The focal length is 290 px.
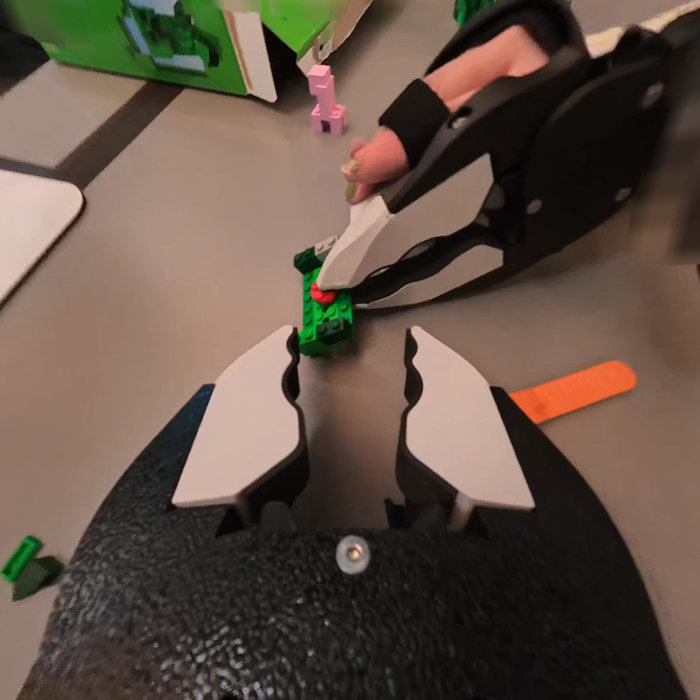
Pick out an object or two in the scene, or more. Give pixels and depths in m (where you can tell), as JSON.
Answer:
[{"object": "grey counter", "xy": [197, 265], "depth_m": 0.200}, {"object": "green lego plate build", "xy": [326, 316]}, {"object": "orange flat brick separator", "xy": [575, 388], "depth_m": 0.143}, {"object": "green cardboard box", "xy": [151, 45], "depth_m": 0.266}]

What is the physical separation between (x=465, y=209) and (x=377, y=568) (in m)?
0.130

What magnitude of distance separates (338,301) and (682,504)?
0.583 feet

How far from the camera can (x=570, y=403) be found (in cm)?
14.0

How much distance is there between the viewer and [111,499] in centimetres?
6.1

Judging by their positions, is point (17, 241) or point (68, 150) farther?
point (68, 150)

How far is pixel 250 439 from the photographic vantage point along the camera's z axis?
0.243ft

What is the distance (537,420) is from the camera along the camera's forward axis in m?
0.136

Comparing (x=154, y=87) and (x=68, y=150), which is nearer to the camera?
(x=68, y=150)

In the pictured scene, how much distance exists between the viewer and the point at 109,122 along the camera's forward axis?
27.6 cm

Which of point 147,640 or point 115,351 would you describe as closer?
point 147,640

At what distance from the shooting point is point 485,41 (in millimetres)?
123

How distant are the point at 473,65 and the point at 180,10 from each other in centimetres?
26.8

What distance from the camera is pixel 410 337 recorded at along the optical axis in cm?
11.8

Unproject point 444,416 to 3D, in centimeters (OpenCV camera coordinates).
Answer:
(2.6, 1.8, 8.1)

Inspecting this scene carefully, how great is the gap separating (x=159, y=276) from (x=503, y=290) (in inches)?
8.72

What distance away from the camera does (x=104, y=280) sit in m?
0.200

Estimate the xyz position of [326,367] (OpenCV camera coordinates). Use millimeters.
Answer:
(-13, 10, 164)
